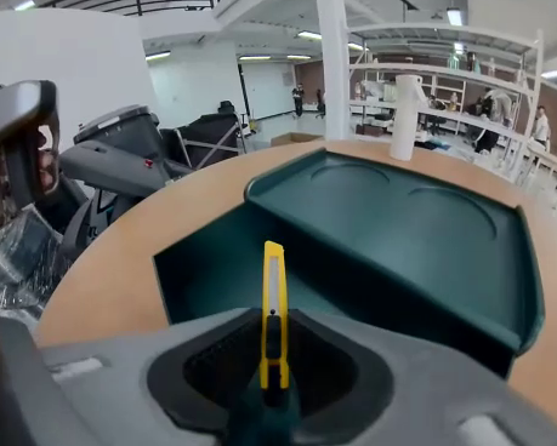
Query: Depth of point column 359, row 149 from the viewer in millimetres?
Result: 474 mm
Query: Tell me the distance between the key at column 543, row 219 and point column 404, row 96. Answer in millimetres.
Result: No key in this image
Query: Is the camera closer to point column 302, row 159 than to point column 181, row 66? Answer yes or no.
Result: Yes
